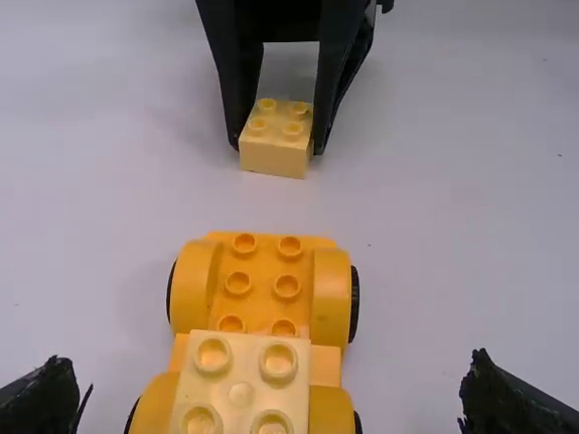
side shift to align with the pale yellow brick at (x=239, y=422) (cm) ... 0.7 left
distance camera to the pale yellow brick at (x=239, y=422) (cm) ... 9.1
